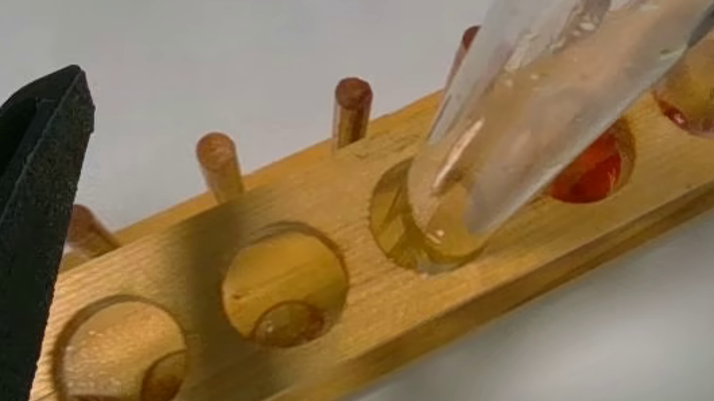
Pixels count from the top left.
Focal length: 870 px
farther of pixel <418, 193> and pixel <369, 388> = pixel <369, 388>
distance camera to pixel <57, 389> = 14.6 cm
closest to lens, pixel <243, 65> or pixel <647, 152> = pixel <647, 152>
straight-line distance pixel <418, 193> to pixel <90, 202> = 13.2 cm
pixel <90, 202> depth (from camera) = 24.6 cm
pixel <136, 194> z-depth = 24.7 cm
